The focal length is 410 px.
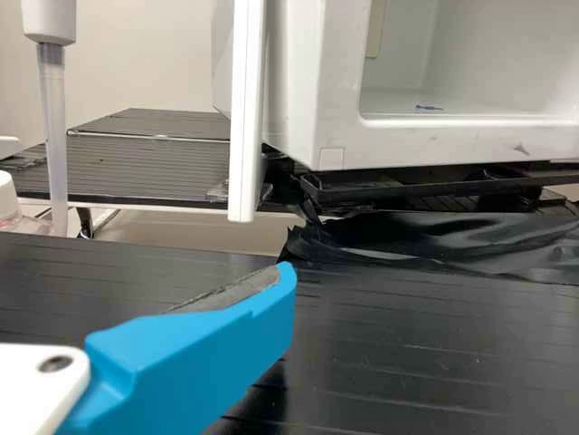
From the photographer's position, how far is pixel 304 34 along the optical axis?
10.90 inches

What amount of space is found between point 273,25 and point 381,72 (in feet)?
1.042

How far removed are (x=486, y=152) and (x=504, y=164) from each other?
0.039 metres

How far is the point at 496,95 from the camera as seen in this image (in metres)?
0.486

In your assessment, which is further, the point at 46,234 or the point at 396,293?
the point at 46,234

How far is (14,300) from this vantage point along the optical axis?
209 mm

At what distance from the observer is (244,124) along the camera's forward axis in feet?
0.974

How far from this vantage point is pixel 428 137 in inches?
12.70

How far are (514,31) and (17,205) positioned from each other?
0.531 metres

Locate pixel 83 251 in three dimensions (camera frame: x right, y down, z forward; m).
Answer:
(-0.131, 0.022, 0.262)

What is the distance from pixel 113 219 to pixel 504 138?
36.2 centimetres

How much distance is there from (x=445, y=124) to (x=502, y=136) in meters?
0.063

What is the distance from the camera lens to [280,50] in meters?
0.301

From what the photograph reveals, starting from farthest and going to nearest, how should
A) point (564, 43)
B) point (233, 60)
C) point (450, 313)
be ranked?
point (564, 43) > point (233, 60) > point (450, 313)

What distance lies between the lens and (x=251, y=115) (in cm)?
29.6

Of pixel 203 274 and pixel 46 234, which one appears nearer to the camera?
pixel 203 274

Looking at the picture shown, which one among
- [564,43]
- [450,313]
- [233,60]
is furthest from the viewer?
[564,43]

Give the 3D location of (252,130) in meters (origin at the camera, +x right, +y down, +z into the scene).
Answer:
(-0.026, -0.062, 0.297)

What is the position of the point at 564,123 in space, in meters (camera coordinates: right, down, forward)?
(0.256, -0.086, 0.380)

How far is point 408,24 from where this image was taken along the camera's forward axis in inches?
22.17

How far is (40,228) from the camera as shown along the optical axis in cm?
34.1

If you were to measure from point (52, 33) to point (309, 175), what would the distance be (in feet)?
0.690

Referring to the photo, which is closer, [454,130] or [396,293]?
[396,293]
